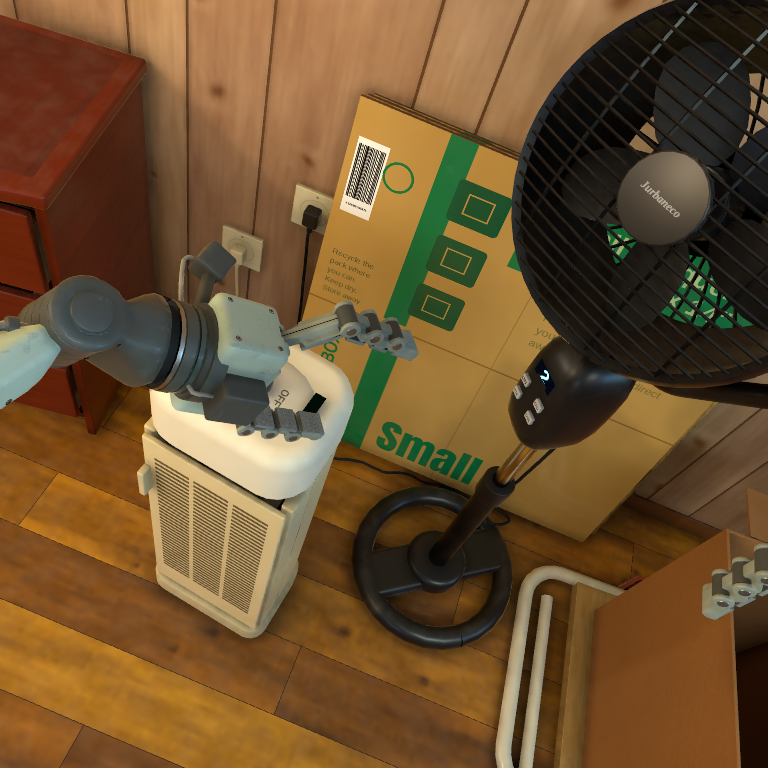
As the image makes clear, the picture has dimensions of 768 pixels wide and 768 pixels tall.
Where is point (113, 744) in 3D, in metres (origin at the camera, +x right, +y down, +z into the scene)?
(-0.427, 0.569, 1.066)

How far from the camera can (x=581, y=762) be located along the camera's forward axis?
118.5cm

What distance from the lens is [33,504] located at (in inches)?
49.12

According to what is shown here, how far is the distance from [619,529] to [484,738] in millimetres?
557

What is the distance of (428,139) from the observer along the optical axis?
99.5 cm

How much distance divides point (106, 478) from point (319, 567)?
0.446 meters

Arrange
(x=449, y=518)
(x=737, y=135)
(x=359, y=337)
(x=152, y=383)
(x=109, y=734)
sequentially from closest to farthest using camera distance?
(x=152, y=383)
(x=359, y=337)
(x=737, y=135)
(x=109, y=734)
(x=449, y=518)

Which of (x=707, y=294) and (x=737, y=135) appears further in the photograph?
(x=707, y=294)

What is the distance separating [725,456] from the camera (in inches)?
52.30

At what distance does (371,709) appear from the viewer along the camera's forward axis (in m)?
1.182

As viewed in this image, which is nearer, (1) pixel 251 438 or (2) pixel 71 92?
(1) pixel 251 438

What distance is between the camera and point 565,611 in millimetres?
1369

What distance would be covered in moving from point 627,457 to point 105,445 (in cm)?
101.7

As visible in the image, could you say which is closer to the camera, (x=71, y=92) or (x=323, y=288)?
(x=71, y=92)

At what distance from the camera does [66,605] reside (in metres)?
1.164

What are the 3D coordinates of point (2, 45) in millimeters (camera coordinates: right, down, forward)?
(-566, -502, 1003)

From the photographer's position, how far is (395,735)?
1.167 meters

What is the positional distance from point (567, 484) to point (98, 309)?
3.740 feet

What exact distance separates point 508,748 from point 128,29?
4.382 ft

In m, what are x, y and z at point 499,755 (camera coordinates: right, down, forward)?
(0.199, 0.641, 1.166)

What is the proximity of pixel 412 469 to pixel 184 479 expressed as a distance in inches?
27.81

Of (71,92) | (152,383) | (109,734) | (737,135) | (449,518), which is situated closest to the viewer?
(152,383)

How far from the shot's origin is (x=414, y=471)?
147.1 centimetres
